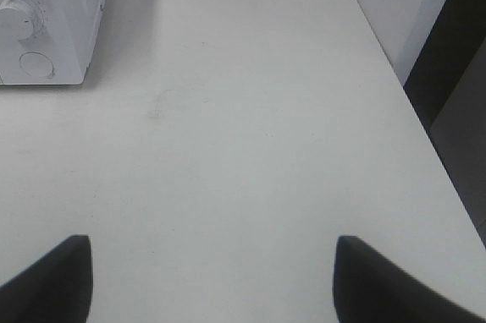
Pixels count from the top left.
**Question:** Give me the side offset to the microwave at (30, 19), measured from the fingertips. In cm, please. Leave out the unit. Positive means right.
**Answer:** -17.6

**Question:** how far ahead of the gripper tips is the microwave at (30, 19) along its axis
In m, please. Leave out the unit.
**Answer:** 0.344

